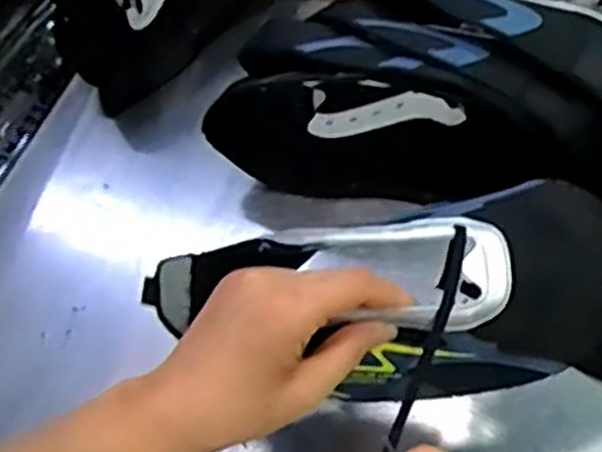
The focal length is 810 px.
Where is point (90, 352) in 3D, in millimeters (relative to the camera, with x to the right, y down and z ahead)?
(-152, 92, 605)

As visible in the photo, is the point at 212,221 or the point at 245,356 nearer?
the point at 245,356

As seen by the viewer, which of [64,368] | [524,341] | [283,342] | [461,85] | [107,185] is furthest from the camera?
[107,185]

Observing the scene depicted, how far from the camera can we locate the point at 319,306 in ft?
1.245

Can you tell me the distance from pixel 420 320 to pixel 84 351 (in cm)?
29.4

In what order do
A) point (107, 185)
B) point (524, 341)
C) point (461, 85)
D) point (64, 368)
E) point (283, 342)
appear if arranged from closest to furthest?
point (283, 342) < point (524, 341) < point (461, 85) < point (64, 368) < point (107, 185)

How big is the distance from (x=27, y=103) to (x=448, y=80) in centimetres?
37.8

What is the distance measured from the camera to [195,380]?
38.1cm

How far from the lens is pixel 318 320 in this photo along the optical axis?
0.381 m

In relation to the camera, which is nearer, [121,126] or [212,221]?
[212,221]

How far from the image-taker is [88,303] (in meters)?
0.620

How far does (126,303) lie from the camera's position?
2.031 feet

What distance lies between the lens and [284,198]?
2.152 feet

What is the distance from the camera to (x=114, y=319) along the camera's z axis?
0.614m

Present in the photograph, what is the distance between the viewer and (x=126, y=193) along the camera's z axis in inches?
26.55

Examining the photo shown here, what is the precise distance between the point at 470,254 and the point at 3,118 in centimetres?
46.2

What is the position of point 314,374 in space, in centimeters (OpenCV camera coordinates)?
(0.6, 7.1, 38.6)

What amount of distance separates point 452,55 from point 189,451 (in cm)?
30.4

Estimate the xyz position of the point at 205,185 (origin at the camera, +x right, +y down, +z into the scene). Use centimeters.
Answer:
(-7.4, -3.1, 65.6)

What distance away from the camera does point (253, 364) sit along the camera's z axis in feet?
1.225

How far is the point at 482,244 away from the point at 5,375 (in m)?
0.374

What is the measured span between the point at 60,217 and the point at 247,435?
347 mm

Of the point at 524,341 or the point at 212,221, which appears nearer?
the point at 524,341
